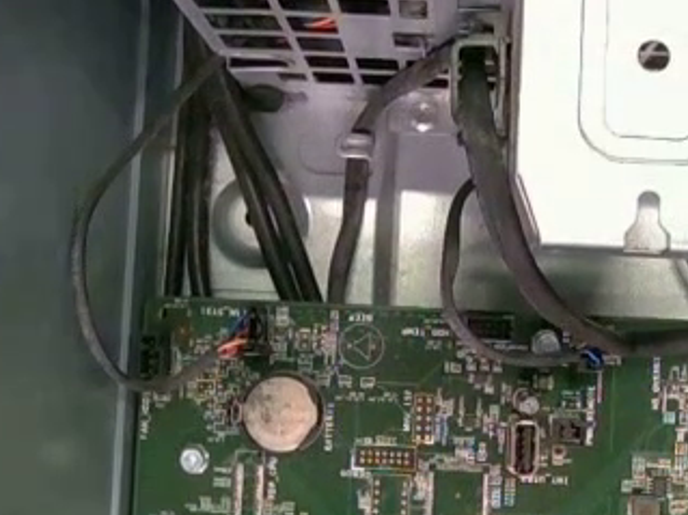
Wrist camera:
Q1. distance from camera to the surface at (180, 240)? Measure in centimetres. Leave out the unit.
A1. 25.6

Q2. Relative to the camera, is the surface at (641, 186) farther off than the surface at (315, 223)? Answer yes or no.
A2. no

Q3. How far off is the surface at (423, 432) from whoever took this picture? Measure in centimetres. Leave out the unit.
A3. 23.0

